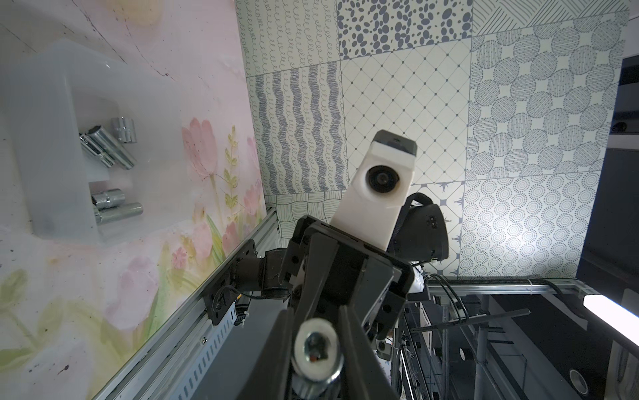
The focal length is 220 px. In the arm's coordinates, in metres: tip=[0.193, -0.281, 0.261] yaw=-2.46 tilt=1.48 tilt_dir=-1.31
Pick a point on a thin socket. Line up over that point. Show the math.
Thin socket: at (107, 142)
Going straight down, the gripper lands: left of the picture
Error right in the picture ≈ -0.002 m
Error up in the picture ≈ 0.167 m
Picture right, in the arm's axes = (cos(yaw), sin(yaw)) = (cos(-2.46), sin(-2.46)) = (-0.777, -0.630)
Picture up, in the arm's axes = (-sin(yaw), cos(yaw)) = (0.630, -0.777)
Move = error right × picture right + error up × picture up = -0.002 × (-0.777, -0.630) + 0.167 × (0.630, -0.777) = (0.107, -0.128) m
Goal = tip + move = (0.193, -0.281) + (0.107, -0.128) = (0.300, -0.409) m
Length of the move = √(0.107² + (-0.128)²) = 0.167 m
Lined up already (within 0.02 m)? 0.167 ≥ 0.02, so no
